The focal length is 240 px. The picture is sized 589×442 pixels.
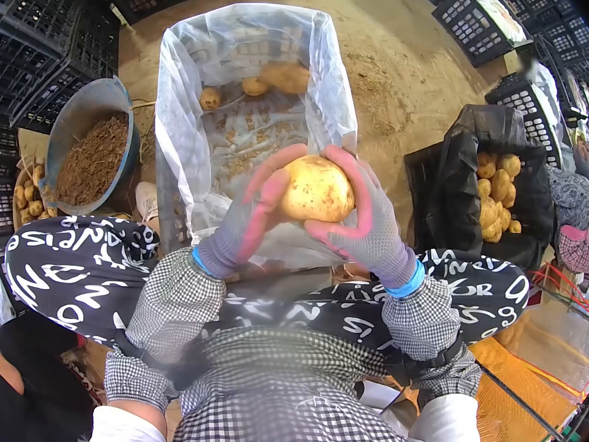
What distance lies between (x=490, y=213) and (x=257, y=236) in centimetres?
59.2

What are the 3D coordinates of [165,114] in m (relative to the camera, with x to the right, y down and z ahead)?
(-0.225, -0.190, 0.344)

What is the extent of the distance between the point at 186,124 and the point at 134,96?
0.46 m

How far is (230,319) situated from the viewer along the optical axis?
0.35 m

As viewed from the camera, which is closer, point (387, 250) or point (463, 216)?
point (387, 250)

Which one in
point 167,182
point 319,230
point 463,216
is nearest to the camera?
point 319,230

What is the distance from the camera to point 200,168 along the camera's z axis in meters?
0.51

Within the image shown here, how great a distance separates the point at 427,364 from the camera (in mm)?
259

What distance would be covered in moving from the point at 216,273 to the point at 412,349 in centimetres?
28.4

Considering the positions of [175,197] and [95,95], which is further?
[95,95]

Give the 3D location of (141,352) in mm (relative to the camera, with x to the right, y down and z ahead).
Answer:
(-194, 167, 223)

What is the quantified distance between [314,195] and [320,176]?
19 mm

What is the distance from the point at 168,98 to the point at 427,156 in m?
0.65

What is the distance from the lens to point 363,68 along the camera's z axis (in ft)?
2.19

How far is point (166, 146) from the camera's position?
1.164 feet

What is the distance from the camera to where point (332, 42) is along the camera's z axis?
1.185 ft

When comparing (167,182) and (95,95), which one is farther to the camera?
(95,95)

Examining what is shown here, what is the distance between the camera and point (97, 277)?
0.703 ft

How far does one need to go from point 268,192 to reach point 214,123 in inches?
18.92

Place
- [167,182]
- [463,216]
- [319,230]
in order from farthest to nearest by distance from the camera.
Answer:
[463,216]
[167,182]
[319,230]

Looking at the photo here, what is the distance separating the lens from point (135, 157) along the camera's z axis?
1.934 ft

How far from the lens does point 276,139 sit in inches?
24.46

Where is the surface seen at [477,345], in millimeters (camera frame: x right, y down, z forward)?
(470, 309, 405)
